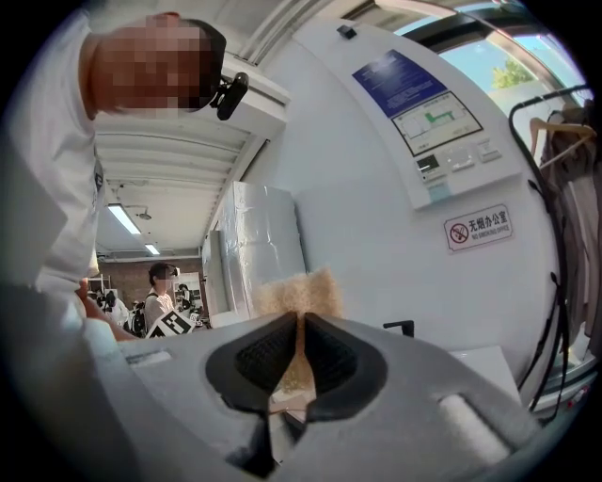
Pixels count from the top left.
Seen from the camera, the spot at (x=238, y=155) lies at a depth of 1.497 meters.
Seen from the camera, the spot at (x=323, y=333) lies at a depth of 0.081 meters.
Seen from the camera, the spot at (x=271, y=256) lies at a depth of 0.679 meters.
